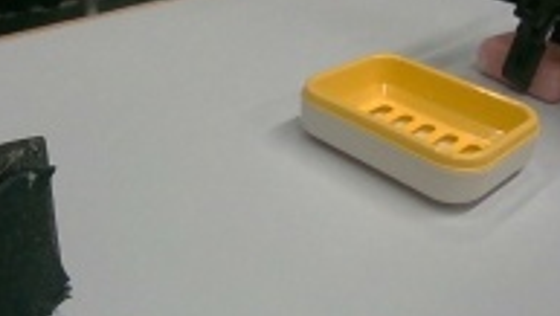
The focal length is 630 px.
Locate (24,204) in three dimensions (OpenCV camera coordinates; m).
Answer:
(-0.033, 0.006, 0.084)

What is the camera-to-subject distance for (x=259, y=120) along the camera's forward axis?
1.406 ft

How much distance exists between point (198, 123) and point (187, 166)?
5.2 centimetres

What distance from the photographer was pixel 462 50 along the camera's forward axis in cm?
54.9

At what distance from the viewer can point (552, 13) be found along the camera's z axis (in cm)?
41.4

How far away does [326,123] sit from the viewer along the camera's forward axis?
1.247ft

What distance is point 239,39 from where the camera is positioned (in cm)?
55.2

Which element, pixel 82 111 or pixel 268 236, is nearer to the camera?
pixel 268 236

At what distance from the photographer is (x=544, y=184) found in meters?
0.371

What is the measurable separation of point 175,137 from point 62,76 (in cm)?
12.7

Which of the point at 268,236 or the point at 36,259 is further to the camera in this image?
the point at 268,236

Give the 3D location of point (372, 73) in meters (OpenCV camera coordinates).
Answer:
(0.065, -0.059, 0.435)

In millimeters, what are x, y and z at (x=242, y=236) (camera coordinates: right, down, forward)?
(-19, 39, 322)

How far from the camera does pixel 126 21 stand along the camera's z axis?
57.8 centimetres

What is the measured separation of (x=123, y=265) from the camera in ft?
0.990

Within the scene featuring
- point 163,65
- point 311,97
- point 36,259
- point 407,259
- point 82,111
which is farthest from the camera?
point 163,65

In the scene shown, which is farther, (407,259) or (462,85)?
(462,85)

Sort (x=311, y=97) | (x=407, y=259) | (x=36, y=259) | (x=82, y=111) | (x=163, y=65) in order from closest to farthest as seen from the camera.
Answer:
(x=36, y=259), (x=407, y=259), (x=311, y=97), (x=82, y=111), (x=163, y=65)

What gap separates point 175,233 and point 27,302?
0.782 feet

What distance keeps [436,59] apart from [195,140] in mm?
238

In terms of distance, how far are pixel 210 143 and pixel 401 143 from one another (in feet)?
0.405

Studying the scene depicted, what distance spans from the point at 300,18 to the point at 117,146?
0.276 metres

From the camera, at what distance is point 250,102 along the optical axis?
1.469 feet
